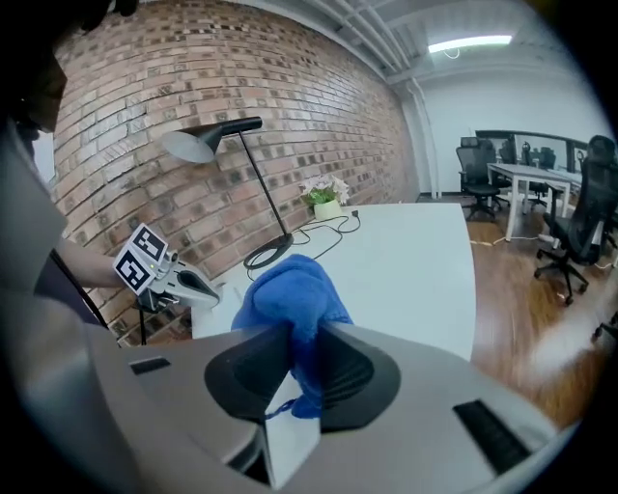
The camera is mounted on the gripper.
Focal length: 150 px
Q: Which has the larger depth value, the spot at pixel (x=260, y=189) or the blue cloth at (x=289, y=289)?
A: spot at pixel (x=260, y=189)
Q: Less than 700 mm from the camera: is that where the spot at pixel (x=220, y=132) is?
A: yes
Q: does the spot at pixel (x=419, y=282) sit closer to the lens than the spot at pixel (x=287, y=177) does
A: yes
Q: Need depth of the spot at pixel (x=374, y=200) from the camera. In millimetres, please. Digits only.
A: 1174
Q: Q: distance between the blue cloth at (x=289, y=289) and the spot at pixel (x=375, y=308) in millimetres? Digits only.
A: 153
